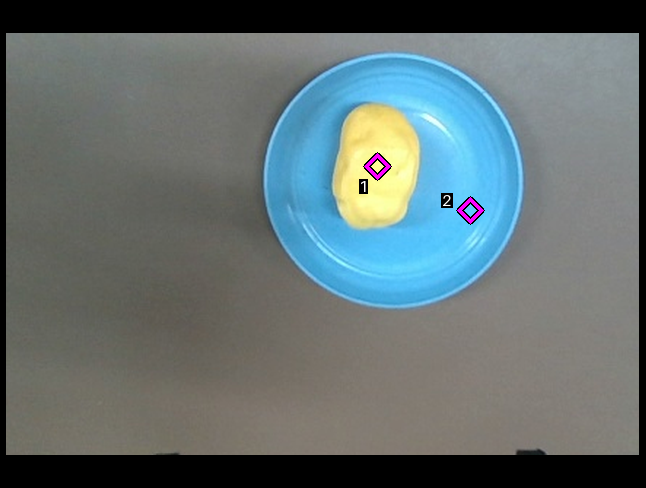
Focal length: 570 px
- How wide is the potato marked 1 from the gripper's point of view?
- 0.061 m
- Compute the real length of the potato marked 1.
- 0.091 m
